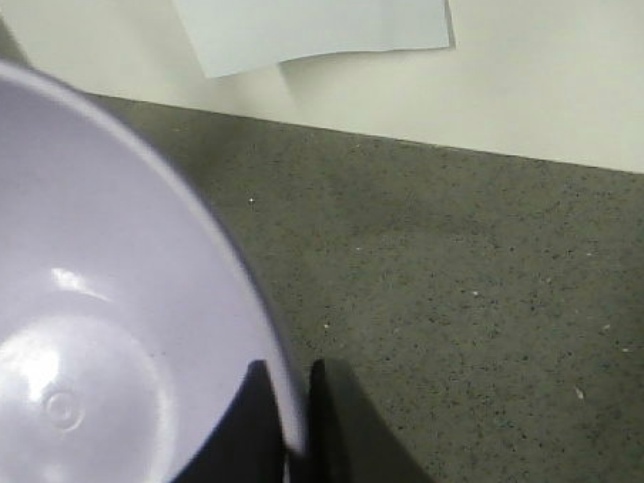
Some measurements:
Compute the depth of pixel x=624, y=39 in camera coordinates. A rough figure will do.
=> 18 in
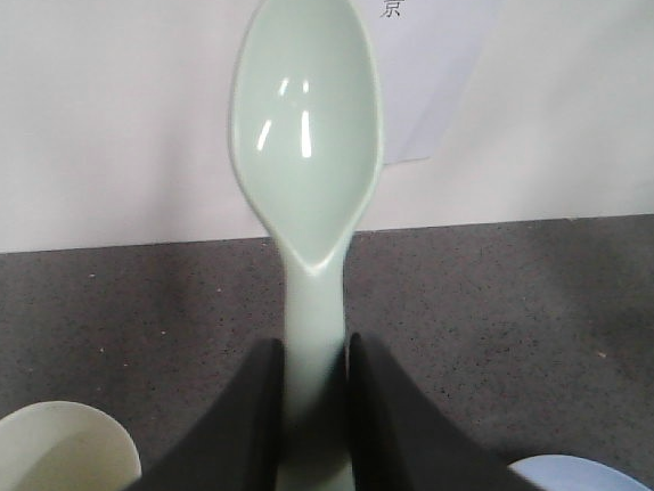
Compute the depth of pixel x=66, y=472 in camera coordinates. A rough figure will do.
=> 14 in
